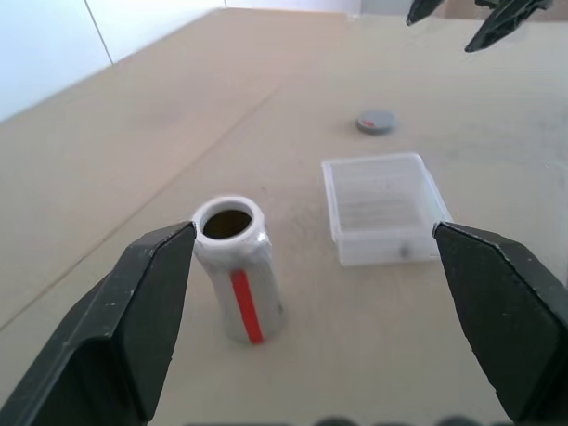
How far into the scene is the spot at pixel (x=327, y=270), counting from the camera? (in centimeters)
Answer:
30.8 cm.
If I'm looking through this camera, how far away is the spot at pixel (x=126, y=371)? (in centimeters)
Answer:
6.2 cm.
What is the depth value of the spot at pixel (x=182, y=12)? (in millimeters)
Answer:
886 mm.
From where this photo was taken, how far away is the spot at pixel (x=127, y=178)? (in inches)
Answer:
17.3 in.
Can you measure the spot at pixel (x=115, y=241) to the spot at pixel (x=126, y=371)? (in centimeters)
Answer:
33.6 cm.
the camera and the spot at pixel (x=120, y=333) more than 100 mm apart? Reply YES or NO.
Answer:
NO.
